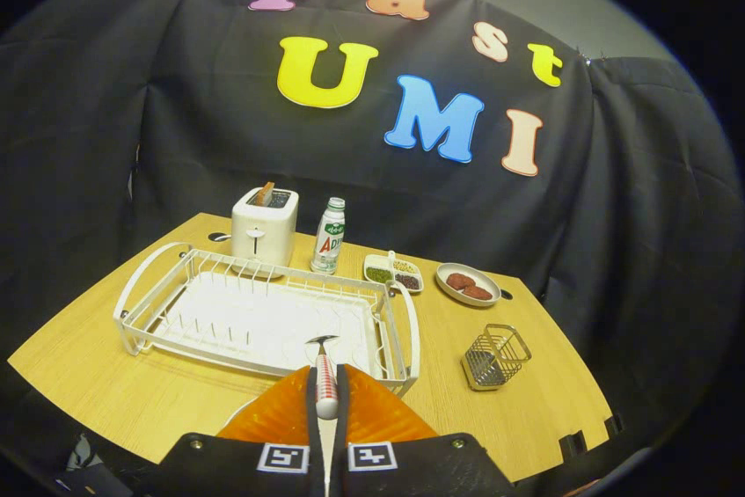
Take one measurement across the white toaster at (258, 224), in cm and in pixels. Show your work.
Physical size ≈ 13.0 cm
Edges: (231, 221), (293, 229)
Size in pixels = √((293 - 231)² + (229 - 221)²) = 63 px
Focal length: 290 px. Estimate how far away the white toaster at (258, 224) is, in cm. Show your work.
Distance from the camera = focal length × physical size / size in pixels = 290 × 13.0 / 63 = 59.8 cm
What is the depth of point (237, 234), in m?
0.57
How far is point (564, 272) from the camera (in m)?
0.94
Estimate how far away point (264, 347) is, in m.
0.43
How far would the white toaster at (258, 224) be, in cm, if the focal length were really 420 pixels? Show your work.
Distance from the camera = focal length × physical size / size in pixels = 420 × 13.0 / 63 = 86.7 cm
